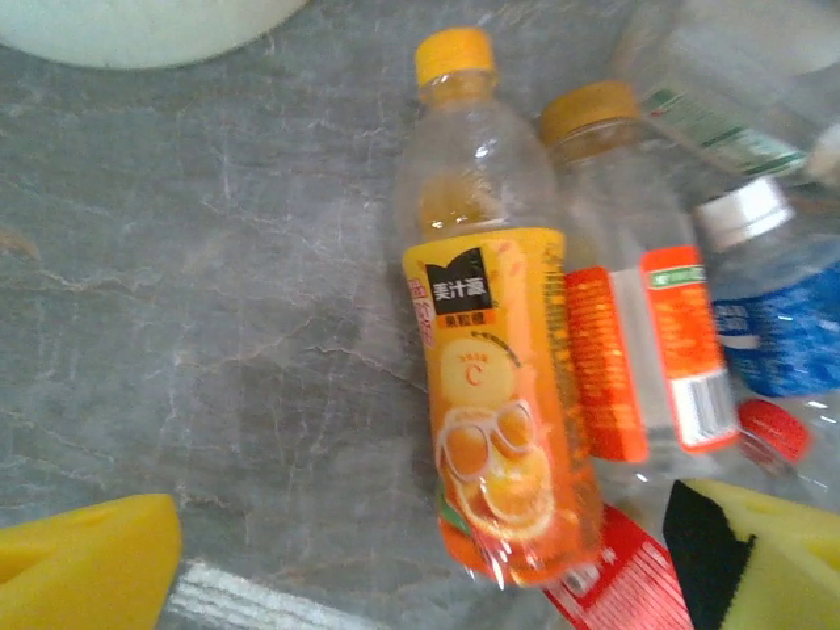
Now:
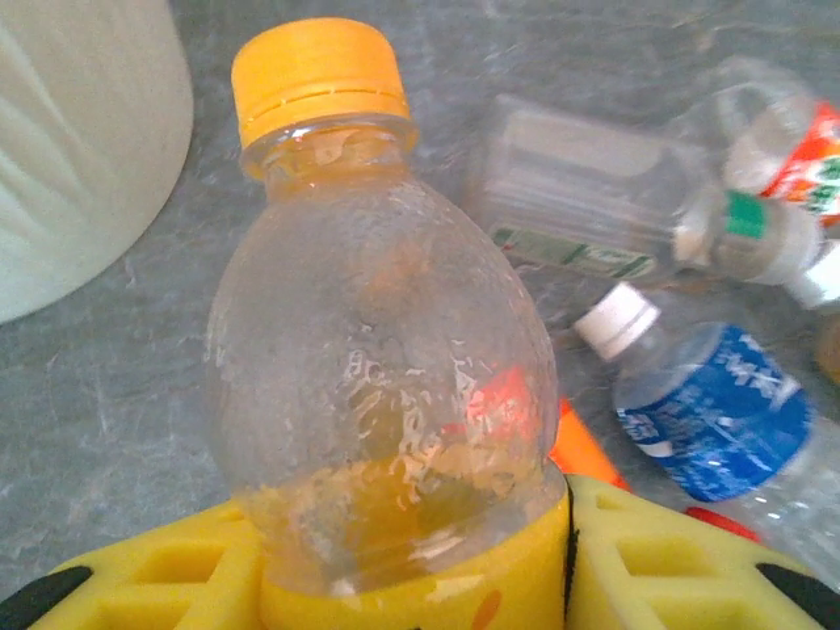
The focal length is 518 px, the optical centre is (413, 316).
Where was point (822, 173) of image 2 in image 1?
out of view
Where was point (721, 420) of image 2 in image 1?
[822, 323]
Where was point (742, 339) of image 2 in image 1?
out of view
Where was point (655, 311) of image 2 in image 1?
[786, 214]
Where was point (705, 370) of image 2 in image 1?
[823, 276]
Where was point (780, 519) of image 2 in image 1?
[835, 424]
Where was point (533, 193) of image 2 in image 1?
[715, 56]
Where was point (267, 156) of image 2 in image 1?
moved
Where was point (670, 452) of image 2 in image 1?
[754, 345]
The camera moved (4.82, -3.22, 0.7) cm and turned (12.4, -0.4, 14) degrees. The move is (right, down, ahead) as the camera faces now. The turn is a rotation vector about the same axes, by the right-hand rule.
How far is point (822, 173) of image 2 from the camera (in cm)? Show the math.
Match in image 1: out of view, so can't triangulate
Depth ≈ 24.1 cm
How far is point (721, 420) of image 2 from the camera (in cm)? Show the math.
Match in image 1: (822, 323)
Lens distortion: small
With the camera's turn undone = (822, 323) rotated by (-12.4, 0.4, -14) degrees = (833, 334)
Disparity in x = 833 − 721 = 112 px
Pixels from centre = 833 − 413 = 420 px
Depth = (focal length × move right − pixels from centre × move ahead) / disparity = (518 × 4.82 − 420 × 0.7) / 112 = (2496.76 − 294) / 112 = 2202.76 / 112 = 19.7 cm
